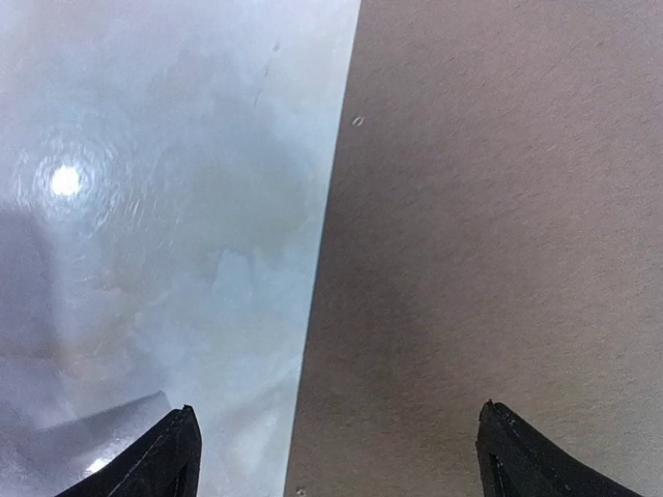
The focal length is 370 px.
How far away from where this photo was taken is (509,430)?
7.4 centimetres

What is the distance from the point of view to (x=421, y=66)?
13.7cm

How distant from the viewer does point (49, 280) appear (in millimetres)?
80

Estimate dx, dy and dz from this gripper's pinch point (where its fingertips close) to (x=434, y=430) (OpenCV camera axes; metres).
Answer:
(0.034, 0.012, 0.018)

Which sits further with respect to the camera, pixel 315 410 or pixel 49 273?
pixel 315 410

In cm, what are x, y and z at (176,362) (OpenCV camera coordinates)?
(-5.1, 3.7, 10.9)

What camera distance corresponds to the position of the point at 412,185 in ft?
0.43

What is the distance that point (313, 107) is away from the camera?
0.482 ft

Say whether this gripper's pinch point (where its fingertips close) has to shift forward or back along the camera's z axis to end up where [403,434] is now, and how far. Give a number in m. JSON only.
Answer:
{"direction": "forward", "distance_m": 0.024}

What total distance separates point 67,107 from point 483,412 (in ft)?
0.48

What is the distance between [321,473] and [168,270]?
10.4 centimetres

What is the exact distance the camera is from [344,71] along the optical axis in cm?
15.9

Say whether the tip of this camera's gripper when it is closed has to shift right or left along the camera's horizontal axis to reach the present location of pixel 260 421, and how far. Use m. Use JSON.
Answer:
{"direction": "left", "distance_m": 0.030}

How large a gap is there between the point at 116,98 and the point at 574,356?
0.16m

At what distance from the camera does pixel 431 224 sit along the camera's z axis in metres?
0.13

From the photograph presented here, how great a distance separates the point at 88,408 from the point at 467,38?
19.0 centimetres

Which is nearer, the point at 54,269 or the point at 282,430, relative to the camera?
the point at 54,269

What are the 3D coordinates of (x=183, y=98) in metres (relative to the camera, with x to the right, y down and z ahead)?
(-0.049, -0.049, 0.106)

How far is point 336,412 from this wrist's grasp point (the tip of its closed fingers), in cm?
4.5

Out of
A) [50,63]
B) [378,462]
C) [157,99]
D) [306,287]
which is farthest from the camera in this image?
[306,287]

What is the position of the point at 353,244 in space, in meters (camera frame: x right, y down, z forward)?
(0.008, -0.002, 0.144)

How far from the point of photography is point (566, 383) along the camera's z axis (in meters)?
0.09

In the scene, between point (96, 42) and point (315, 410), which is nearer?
point (96, 42)

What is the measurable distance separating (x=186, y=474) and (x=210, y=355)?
0.04 metres

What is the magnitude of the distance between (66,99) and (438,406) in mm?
151

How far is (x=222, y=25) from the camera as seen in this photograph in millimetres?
113

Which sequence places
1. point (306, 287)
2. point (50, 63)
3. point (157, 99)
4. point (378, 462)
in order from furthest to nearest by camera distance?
point (306, 287) → point (378, 462) → point (157, 99) → point (50, 63)
